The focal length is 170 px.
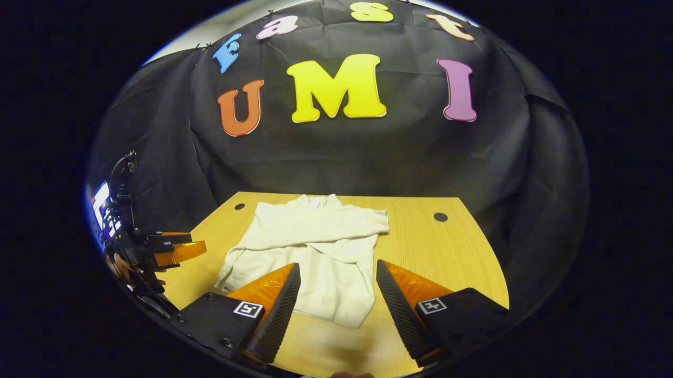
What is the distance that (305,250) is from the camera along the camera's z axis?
1.421 feet

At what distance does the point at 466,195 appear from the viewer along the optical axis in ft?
2.024

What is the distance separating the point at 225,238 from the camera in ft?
1.586

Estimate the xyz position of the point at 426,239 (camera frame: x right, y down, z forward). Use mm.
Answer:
(267, 156, 443)

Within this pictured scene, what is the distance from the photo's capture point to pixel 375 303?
281mm

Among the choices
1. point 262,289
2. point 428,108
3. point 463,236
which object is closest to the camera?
point 262,289

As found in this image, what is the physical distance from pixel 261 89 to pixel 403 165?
28.10 inches

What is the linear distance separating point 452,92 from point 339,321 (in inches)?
33.58

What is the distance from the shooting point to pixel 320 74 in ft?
1.582

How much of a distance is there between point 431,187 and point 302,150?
1.901 ft

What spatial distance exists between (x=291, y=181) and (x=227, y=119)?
52.3 cm

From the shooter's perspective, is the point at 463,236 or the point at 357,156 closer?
the point at 463,236

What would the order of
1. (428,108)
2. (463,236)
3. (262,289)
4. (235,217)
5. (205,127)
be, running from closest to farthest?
1. (262,289)
2. (463,236)
3. (428,108)
4. (235,217)
5. (205,127)

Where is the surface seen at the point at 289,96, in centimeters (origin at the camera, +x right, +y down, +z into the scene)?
(-19.1, -44.3, 55.3)

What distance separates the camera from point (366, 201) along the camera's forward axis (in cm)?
68.4

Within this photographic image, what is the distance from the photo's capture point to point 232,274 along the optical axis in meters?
0.324

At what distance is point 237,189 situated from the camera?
88.2 cm

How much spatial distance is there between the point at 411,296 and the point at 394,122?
1.999 ft

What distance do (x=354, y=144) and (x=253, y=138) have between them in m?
0.471

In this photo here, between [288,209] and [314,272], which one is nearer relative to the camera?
[314,272]

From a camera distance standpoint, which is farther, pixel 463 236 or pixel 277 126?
pixel 277 126

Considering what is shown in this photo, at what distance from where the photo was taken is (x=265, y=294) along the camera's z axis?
88 mm

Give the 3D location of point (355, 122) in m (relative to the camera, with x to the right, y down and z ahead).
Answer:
(0.064, -0.297, 0.571)
